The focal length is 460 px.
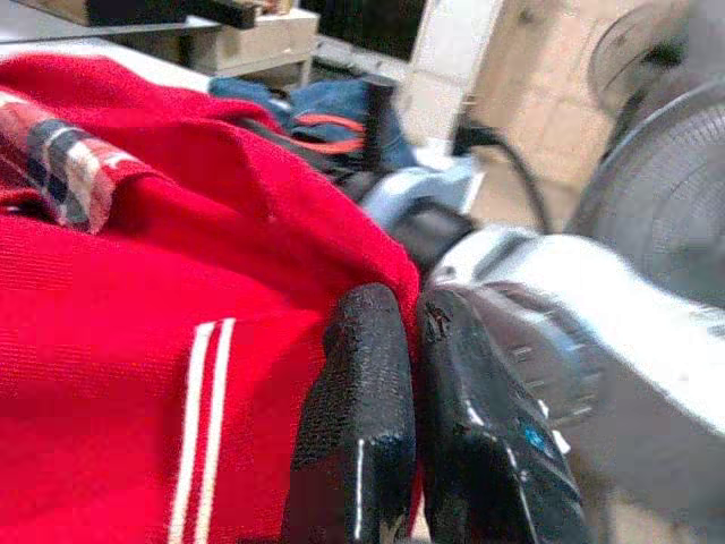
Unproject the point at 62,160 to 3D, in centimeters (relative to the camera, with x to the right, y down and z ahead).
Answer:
(-10.8, -4.0, 16.4)

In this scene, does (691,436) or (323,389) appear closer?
(323,389)

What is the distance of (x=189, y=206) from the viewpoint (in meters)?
0.14

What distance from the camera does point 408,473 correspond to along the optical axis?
0.06m

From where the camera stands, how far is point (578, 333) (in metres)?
0.14

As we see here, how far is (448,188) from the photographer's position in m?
0.20

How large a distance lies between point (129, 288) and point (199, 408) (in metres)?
0.04

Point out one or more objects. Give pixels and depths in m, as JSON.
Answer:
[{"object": "red fabric", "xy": [169, 285], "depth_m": 0.116}]

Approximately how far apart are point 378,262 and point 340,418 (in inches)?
1.88

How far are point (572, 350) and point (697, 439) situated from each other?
0.04m

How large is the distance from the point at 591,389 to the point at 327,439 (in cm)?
10.6

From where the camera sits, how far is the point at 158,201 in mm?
139

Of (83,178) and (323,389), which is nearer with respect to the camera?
(323,389)

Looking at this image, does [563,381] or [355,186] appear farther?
[355,186]

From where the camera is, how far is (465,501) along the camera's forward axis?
0.197 ft

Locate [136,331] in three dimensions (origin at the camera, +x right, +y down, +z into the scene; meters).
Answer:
(-0.053, 0.013, 0.106)

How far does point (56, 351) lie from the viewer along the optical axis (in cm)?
9.8

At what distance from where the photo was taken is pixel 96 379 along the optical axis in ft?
0.32
